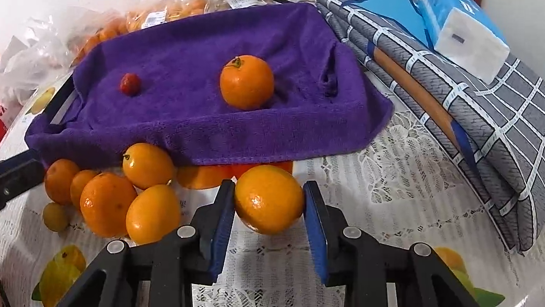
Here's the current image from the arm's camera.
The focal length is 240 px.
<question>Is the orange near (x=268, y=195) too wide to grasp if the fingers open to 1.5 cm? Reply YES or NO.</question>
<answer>YES</answer>
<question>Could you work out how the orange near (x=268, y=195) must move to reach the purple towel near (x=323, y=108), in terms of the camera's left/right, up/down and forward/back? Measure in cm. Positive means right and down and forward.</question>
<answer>[3.3, -4.1, 3.8]</answer>
